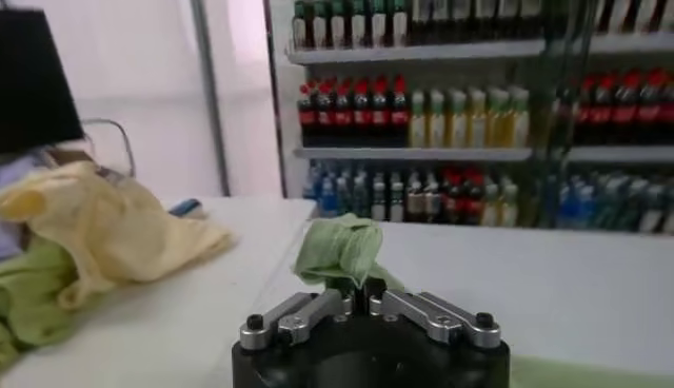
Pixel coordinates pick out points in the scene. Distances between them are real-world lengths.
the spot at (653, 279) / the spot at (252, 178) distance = 2.2 metres
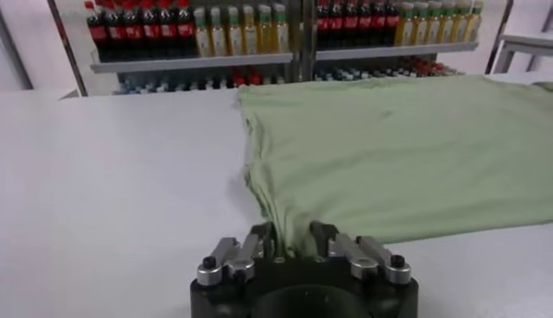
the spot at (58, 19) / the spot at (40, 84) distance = 1.1 metres
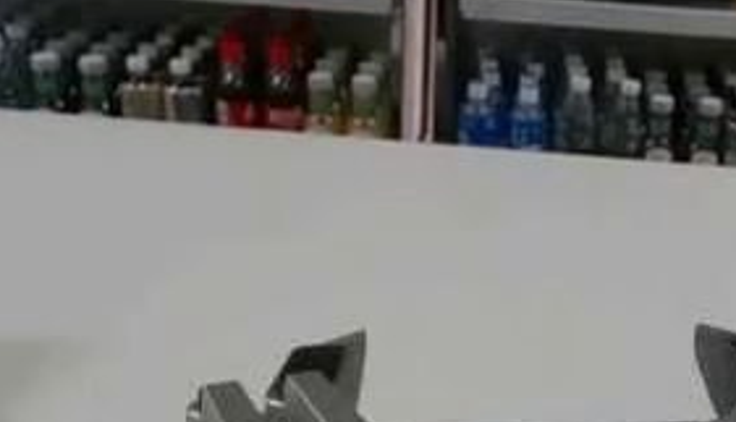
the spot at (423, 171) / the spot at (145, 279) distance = 0.2 metres
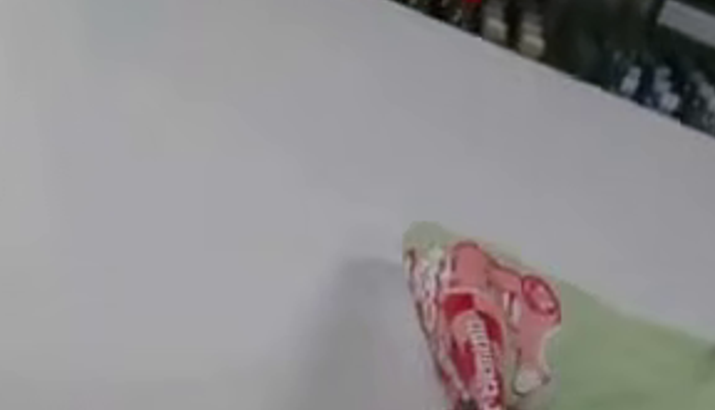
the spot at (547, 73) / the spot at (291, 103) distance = 0.2 metres
